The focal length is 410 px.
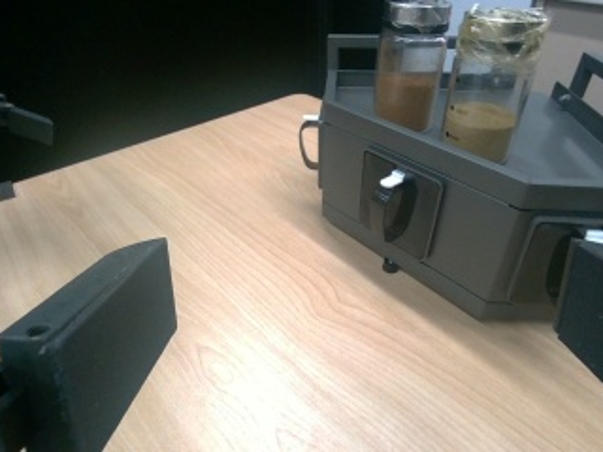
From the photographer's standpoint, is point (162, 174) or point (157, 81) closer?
point (162, 174)

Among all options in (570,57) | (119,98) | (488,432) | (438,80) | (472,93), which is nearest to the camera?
(488,432)

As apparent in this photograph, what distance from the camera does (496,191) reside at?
0.878 ft

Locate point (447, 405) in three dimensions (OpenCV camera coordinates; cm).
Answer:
(10.2, 12.6, 27.9)

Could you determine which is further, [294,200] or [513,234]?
[294,200]

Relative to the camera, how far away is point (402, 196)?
1.069ft

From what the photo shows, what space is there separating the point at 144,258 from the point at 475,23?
0.302 meters

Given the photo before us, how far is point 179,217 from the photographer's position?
1.589 ft

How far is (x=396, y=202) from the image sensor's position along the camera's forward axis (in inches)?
12.98

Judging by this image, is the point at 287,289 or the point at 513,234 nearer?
the point at 513,234

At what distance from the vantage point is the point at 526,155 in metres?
0.351

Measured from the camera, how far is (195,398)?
0.294 metres

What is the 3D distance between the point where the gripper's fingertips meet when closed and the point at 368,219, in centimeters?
27.7

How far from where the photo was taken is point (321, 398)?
29.0 cm

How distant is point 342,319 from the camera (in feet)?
1.139

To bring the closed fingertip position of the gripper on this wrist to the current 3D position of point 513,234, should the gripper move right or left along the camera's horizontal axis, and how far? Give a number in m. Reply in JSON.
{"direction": "right", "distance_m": 0.129}

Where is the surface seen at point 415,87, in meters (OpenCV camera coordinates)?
(0.103, -0.125, 0.362)

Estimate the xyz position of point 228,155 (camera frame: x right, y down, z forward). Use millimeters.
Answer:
(-107, -105, 618)

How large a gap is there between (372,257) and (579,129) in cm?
24.2

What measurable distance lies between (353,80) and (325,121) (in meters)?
0.123

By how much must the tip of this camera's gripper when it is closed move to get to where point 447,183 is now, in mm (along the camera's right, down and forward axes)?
(93, -38, 186)

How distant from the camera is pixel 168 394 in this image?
0.298m

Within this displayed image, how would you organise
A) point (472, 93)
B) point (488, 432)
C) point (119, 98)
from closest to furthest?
1. point (488, 432)
2. point (472, 93)
3. point (119, 98)

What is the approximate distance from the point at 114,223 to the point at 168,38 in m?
0.587

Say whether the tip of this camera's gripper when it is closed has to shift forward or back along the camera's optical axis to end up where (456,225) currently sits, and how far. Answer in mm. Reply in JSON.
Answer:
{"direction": "forward", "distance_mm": 194}

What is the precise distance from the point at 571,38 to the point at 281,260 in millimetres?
1289

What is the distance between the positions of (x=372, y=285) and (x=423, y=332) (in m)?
0.067
